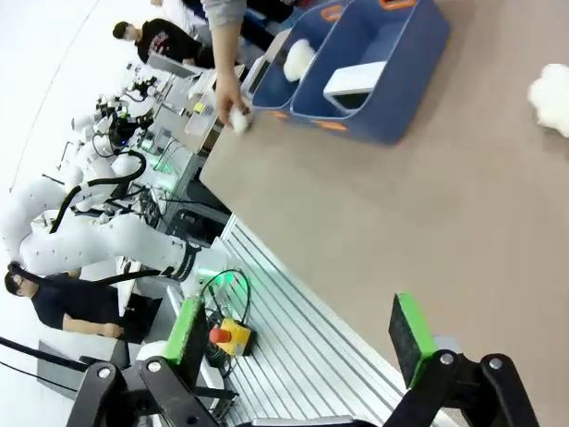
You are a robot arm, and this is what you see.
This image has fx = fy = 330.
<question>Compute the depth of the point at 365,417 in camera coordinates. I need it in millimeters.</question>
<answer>473 mm.</answer>
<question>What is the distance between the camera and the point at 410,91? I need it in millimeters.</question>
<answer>428 mm.</answer>
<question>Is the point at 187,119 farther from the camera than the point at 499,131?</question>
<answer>Yes.</answer>
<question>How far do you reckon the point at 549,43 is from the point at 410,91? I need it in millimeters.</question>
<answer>218 mm.</answer>
